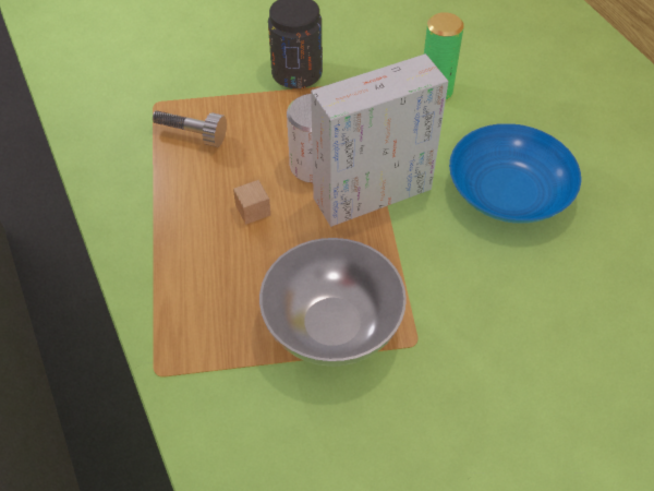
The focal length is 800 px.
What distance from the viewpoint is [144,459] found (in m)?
1.66

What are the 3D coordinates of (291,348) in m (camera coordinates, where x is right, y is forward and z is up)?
(-0.040, 0.908, -0.118)

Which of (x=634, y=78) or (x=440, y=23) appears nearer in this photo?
(x=440, y=23)

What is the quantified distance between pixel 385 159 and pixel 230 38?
1.485 ft

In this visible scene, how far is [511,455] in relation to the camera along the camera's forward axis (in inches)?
35.31

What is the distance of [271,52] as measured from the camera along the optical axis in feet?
4.01

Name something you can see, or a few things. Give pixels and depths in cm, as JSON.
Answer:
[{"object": "bolt", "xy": [207, 128], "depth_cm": 114.8}, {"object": "can", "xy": [445, 45], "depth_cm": 115.0}, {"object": "bowl", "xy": [515, 172], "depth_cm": 114.8}, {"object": "box", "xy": [376, 138], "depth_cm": 99.1}]

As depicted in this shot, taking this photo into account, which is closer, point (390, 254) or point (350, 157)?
point (350, 157)

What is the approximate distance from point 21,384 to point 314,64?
75.2 cm

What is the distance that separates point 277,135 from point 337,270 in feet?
0.91

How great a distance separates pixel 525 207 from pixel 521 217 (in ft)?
0.08

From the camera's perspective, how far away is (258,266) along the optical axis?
105.1 cm

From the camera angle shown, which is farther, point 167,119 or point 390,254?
point 167,119

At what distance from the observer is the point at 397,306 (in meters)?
0.97

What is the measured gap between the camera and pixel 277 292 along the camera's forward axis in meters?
0.99

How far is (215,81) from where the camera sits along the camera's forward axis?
1272 millimetres

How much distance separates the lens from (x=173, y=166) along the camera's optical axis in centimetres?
115.9

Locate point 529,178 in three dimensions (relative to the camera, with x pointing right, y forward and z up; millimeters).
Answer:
(290, 1142, 96)
